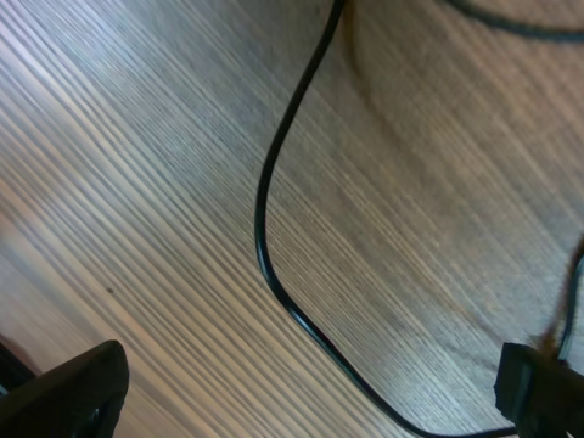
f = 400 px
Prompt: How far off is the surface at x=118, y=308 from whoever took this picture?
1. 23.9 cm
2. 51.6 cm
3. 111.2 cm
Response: 1. 23.9 cm

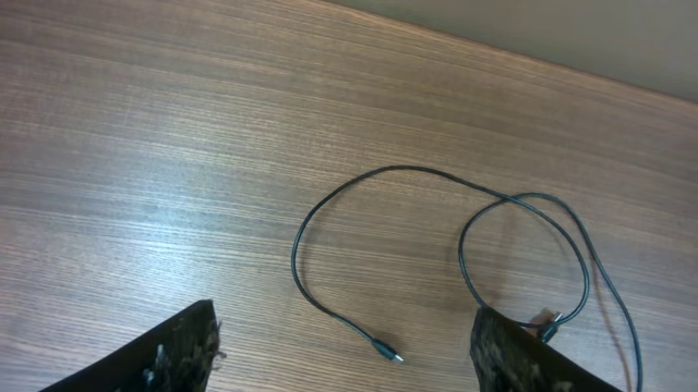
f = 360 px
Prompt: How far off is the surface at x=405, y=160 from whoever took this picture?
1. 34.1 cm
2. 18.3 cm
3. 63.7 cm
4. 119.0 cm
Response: 1. 34.1 cm

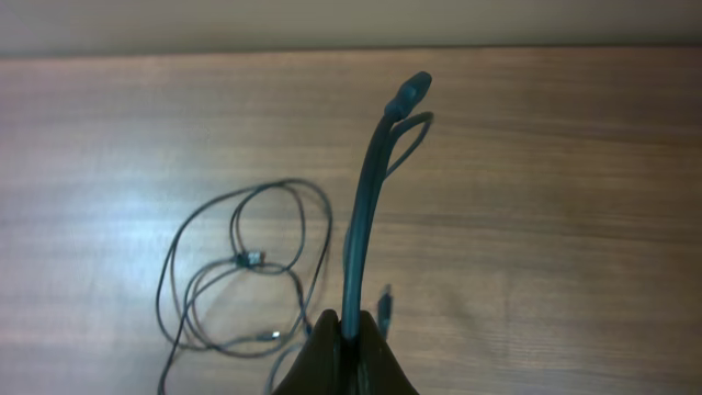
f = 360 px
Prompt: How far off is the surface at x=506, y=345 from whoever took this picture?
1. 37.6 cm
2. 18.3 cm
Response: 1. 37.6 cm

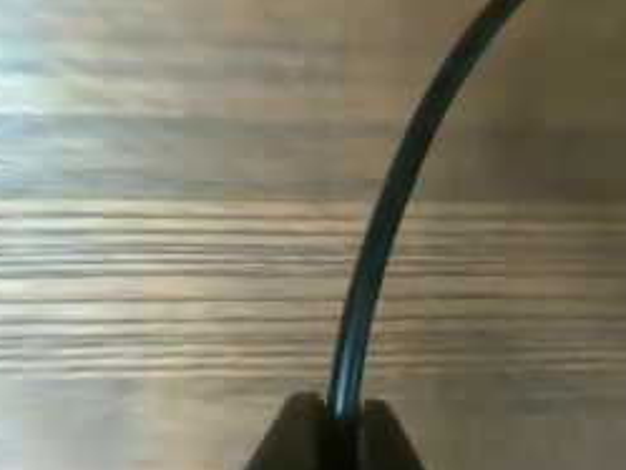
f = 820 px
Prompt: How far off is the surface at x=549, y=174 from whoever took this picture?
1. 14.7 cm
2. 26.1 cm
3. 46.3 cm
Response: 1. 14.7 cm

